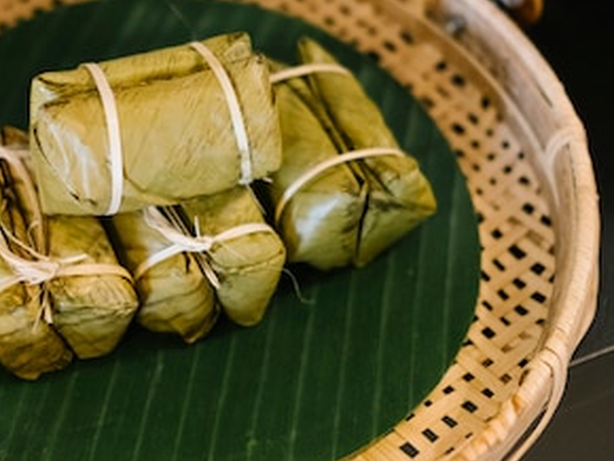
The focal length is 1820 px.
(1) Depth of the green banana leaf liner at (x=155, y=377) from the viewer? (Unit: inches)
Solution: 26.9 inches
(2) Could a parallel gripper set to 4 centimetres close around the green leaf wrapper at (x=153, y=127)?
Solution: Nope
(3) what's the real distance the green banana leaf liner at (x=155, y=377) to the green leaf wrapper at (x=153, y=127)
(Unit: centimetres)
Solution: 9.7 centimetres
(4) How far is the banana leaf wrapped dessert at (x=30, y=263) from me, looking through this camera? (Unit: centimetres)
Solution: 66.3 centimetres
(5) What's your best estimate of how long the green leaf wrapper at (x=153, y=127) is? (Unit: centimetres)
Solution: 9.0 centimetres
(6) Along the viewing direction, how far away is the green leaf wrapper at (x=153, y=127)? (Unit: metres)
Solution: 0.656 metres
